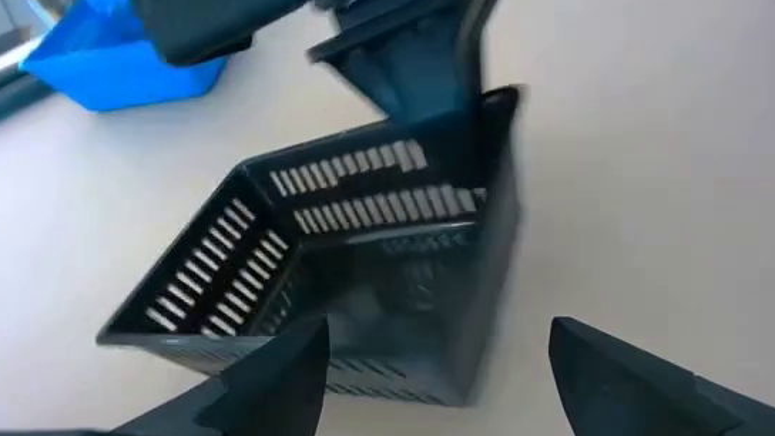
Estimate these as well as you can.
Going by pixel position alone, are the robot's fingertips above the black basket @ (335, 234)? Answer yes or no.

No

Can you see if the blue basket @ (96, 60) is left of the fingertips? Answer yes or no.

Yes

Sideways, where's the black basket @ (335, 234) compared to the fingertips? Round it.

4 centimeters left

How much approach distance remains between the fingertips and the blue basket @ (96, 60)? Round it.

Approximately 29 centimeters

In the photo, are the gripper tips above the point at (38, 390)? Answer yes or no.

Yes

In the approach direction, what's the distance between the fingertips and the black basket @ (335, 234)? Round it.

Approximately 14 centimeters

